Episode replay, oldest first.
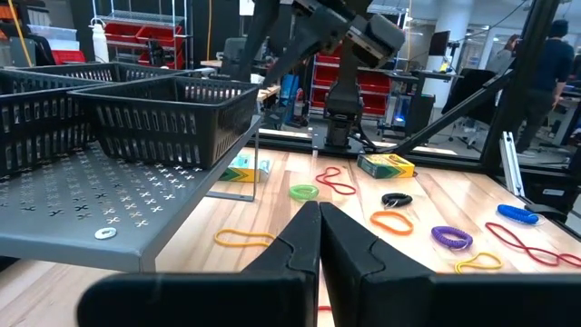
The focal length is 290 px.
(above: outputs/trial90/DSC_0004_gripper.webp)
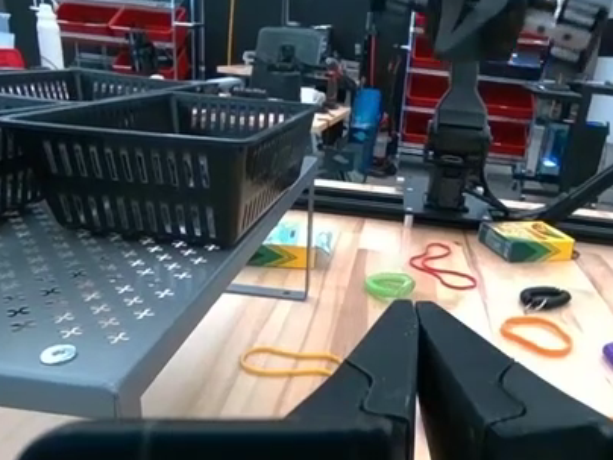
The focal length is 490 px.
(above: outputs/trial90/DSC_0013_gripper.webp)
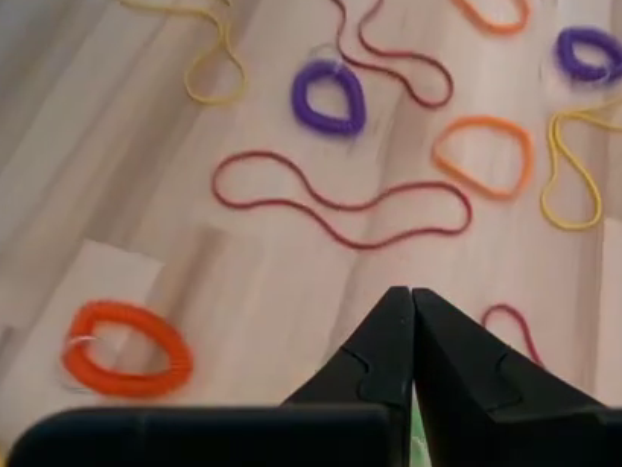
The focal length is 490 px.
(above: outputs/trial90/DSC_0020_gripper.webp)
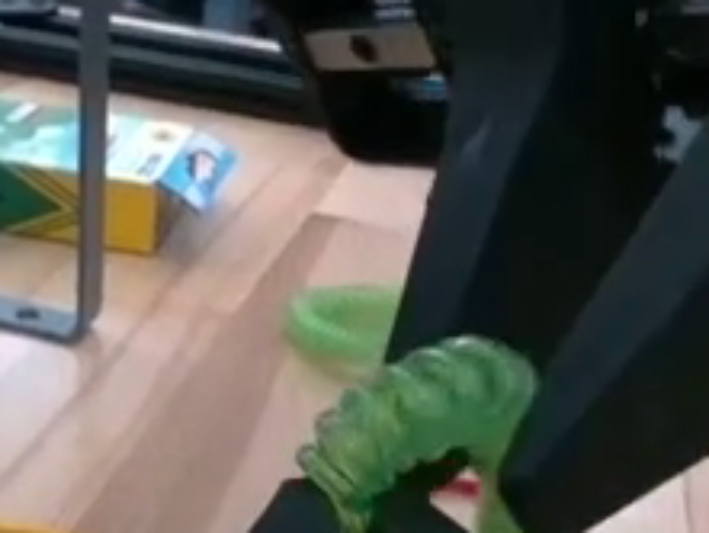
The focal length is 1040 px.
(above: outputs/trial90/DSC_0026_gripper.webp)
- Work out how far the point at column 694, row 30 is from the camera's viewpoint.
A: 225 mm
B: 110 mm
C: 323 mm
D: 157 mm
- D
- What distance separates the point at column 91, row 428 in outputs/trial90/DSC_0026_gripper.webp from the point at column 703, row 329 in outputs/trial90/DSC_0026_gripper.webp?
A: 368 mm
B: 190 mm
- B
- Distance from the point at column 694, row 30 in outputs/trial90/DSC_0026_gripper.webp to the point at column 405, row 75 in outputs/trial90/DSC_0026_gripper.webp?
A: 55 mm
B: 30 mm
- A
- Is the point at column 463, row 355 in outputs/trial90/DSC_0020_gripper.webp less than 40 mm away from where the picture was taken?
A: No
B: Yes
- A
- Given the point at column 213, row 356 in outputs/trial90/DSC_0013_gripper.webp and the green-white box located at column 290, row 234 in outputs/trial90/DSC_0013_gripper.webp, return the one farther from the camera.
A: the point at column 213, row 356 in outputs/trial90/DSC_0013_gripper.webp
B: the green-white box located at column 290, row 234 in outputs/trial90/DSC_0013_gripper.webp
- B
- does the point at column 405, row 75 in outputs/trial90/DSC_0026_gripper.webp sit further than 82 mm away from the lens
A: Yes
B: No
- A
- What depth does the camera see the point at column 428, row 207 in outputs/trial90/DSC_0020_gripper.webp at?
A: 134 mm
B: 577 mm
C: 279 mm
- C
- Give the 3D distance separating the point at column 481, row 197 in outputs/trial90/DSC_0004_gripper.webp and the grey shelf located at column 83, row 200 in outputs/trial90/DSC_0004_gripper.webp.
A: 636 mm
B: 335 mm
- A
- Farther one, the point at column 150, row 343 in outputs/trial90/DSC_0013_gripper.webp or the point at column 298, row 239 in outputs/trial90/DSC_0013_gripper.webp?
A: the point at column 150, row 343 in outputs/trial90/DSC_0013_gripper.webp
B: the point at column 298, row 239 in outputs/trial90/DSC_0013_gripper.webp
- B
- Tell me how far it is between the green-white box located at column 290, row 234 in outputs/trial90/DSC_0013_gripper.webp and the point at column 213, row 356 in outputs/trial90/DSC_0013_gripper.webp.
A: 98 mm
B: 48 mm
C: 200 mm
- C
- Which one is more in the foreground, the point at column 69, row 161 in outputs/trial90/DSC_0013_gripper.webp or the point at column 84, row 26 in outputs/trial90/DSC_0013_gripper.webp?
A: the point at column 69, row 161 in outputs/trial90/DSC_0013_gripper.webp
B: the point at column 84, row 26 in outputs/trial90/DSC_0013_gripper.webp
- A
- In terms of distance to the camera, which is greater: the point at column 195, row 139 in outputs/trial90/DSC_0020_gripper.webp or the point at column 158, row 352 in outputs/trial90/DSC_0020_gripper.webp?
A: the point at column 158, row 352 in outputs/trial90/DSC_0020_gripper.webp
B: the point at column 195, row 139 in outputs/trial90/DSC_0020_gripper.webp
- B
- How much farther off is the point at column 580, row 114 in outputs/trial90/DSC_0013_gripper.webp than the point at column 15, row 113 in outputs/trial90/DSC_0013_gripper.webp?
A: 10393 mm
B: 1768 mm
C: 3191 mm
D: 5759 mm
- C
